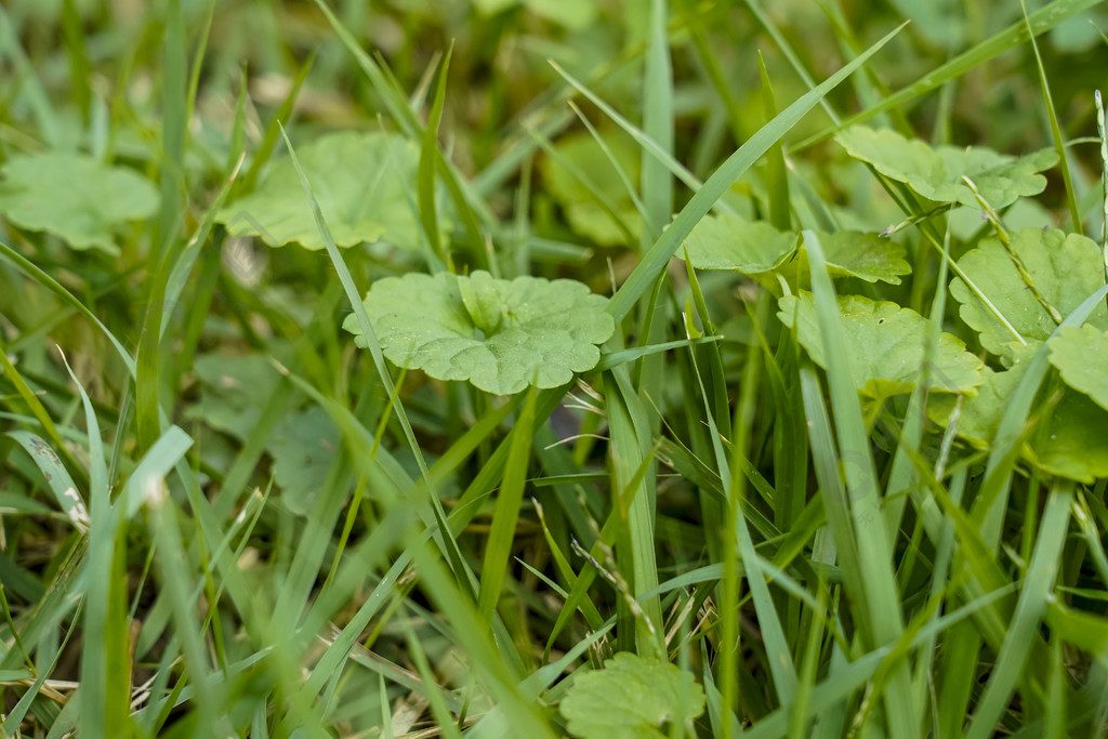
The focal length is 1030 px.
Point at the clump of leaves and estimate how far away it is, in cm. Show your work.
Pixel: (487, 328)
Endpoints: (347, 317), (610, 334)
Size in the image = √((610 - 347)² + (334 - 317)²) = 264 px
Actual size ≈ 3.3 cm
Distance from the camera = focal length · actual size / size in the image = 1030 · 3.3 / 264 = 12.9 cm
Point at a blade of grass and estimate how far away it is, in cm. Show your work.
Pixel: (723, 185)
Endpoints: (607, 309), (902, 26)
Size in the image = √((902 - 607)² + (309 - 26)²) = 409 px
Actual size ≈ 5.2 cm
Distance from the camera = focal length · actual size / size in the image = 1030 · 5.2 / 409 = 13.1 cm
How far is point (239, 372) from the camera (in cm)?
15.8
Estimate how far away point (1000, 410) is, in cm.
11.7
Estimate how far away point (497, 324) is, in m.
0.134
